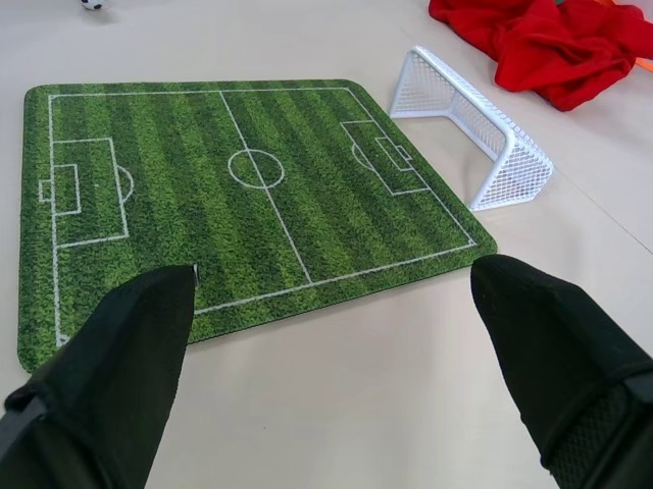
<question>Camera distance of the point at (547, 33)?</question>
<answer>41.7 cm</answer>
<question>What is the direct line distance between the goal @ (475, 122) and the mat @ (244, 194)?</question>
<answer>20.6 cm</answer>
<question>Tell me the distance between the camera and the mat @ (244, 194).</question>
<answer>22.5 cm</answer>
